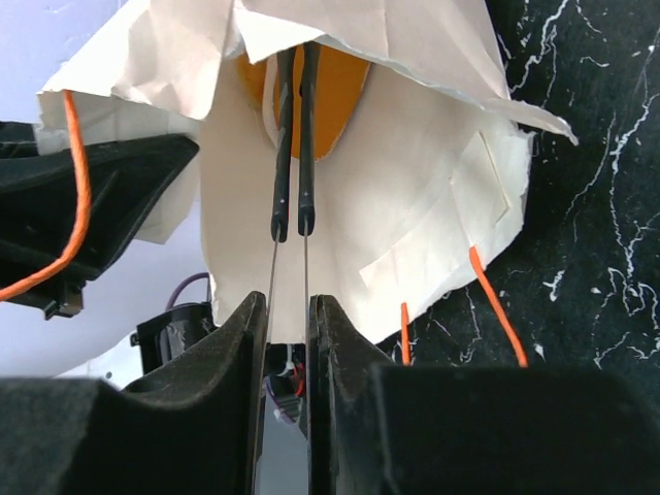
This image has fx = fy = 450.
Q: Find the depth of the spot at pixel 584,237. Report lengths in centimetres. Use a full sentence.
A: The z-distance from the camera to the spot at pixel 584,237 is 20.7 centimetres.
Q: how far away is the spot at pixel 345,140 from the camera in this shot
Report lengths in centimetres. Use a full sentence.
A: The distance between the lens and the spot at pixel 345,140 is 33.8 centimetres.
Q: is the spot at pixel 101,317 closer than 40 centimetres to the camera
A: nope
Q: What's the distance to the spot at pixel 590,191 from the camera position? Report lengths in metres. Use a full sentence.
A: The camera is separated from the spot at pixel 590,191 by 0.204 metres.
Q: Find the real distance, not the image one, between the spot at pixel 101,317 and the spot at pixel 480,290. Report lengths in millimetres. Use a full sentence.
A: The straight-line distance between the spot at pixel 101,317 and the spot at pixel 480,290 is 609 millimetres.
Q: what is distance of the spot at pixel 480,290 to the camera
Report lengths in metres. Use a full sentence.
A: Relative to the camera, the spot at pixel 480,290 sits at a depth of 0.260 metres.
